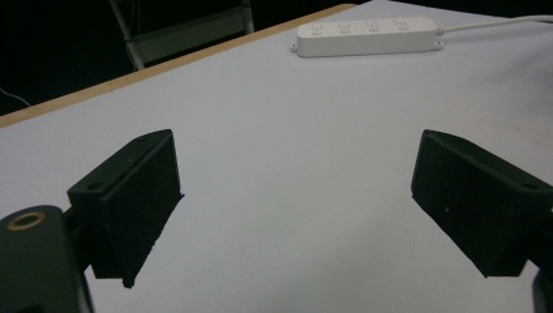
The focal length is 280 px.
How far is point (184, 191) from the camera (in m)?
0.26
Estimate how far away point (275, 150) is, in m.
0.29
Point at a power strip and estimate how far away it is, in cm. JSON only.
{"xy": [399, 35], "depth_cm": 40.8}
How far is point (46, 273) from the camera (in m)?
0.05
